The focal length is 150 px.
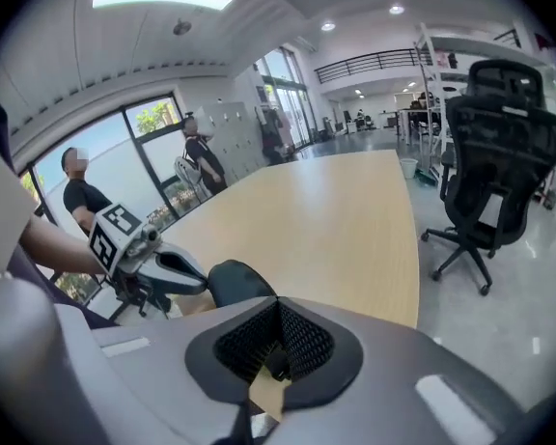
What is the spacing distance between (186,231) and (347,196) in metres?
0.627

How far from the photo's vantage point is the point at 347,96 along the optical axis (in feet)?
14.410

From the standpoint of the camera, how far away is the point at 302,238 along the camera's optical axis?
282 mm

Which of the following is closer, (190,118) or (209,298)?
(209,298)

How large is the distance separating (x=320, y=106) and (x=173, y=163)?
5.755 m

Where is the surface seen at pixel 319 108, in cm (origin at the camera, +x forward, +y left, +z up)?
(482.6, -162.8, 454.2)

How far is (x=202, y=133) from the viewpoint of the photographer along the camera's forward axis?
1.893m

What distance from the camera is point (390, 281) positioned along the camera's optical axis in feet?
0.490

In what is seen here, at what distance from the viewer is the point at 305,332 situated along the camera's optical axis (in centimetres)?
7.3

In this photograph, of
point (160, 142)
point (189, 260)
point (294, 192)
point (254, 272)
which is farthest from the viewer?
point (160, 142)

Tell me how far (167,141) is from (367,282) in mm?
2850

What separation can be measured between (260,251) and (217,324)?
227 mm

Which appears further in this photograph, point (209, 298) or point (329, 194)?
point (329, 194)

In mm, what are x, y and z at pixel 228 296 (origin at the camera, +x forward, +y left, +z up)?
(155, 58, -87)

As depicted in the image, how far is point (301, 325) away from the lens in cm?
7.7

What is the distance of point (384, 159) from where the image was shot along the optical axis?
19.80 inches

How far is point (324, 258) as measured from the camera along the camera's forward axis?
0.223m

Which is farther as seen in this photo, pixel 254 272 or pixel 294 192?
pixel 294 192

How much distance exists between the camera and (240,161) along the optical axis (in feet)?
7.522

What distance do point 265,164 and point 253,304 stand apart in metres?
2.957

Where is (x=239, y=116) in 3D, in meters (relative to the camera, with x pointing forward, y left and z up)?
(2.134, 0.653, 1.820)

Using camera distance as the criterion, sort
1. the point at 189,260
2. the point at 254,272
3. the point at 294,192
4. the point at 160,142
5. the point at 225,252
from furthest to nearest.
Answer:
1. the point at 160,142
2. the point at 294,192
3. the point at 225,252
4. the point at 189,260
5. the point at 254,272

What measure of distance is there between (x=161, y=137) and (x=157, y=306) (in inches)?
105.35
